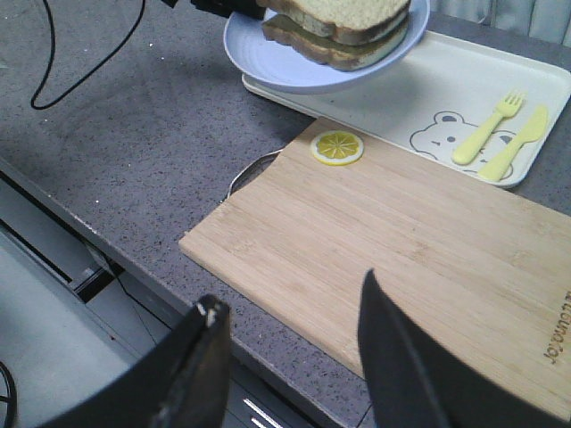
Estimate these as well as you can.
**how should u move the fingers to reach the bread at pixel <319, 49> (side, height, depth)**
right by 0.033 m, up by 0.060 m, forward by 0.388 m

**How far is the light blue plate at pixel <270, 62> from where the fingertips are?**
0.420 m

**Robot, how far forward along the tool axis is the cutting board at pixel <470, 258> from your fingertips?**
0.247 m

**Q: lateral offset of the cutting board from the end effector's fingertips.**
right by 0.159 m

